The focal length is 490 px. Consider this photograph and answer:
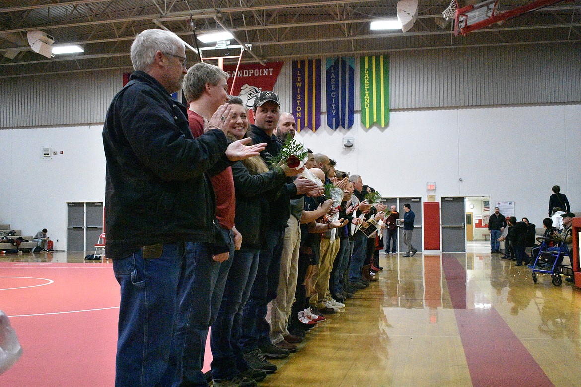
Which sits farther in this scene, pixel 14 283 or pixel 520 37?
pixel 520 37

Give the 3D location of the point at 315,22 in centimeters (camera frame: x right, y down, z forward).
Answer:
(86, -587, 1662)

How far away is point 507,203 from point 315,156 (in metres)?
14.8

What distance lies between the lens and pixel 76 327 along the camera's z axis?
4.25m

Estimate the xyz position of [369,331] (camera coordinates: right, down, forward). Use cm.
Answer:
(69, 121, 427)

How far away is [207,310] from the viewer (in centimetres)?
227

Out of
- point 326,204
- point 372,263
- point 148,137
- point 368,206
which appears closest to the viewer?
point 148,137

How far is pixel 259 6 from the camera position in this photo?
48.5 ft

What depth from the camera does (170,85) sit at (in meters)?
1.95

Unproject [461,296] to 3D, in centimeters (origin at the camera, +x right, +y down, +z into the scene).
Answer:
(225, 137, 642)

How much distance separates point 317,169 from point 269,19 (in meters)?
14.4

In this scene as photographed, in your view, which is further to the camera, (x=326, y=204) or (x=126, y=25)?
(x=126, y=25)

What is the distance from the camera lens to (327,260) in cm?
520

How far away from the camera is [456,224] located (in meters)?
17.9

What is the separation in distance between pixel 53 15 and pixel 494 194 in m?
16.8

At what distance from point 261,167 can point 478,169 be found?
1617 cm

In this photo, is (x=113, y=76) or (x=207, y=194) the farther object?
(x=113, y=76)

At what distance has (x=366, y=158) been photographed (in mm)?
18422

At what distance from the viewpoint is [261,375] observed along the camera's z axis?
9.31 feet

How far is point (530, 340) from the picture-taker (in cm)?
388

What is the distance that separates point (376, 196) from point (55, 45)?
576 inches

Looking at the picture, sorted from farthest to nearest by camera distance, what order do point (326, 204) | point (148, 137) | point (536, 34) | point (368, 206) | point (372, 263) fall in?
point (536, 34), point (372, 263), point (368, 206), point (326, 204), point (148, 137)

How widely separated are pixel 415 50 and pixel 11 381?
696 inches
